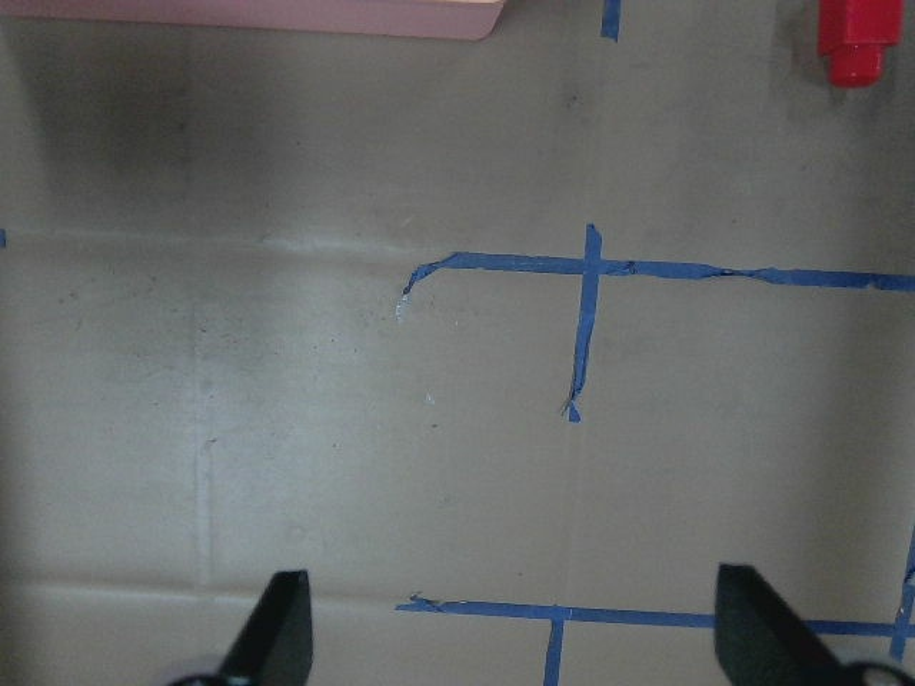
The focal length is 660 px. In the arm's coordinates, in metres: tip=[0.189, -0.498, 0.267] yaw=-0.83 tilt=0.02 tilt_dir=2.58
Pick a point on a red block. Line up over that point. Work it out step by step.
Red block: at (857, 35)
Where the gripper would land: (486, 382)
Offset right in the image ≈ 0.206 m
Offset up in the image ≈ 0.197 m
Image right, in the arm's axes = (cos(yaw), sin(yaw)) = (cos(-0.83), sin(-0.83)) = (0.675, -0.738)
Image up, in the arm's axes = (-sin(yaw), cos(yaw)) = (0.738, 0.675)
Move = offset right × image right + offset up × image up = 0.206 × (0.675, -0.738) + 0.197 × (0.738, 0.675) = (0.284, -0.019) m
Goal = tip + move = (0.189, -0.498) + (0.284, -0.019) = (0.473, -0.517) m
Distance to move = √(0.284² + (-0.019)²) = 0.285 m
Already lined up (within 0.02 m)? 0.285 ≥ 0.02, so no
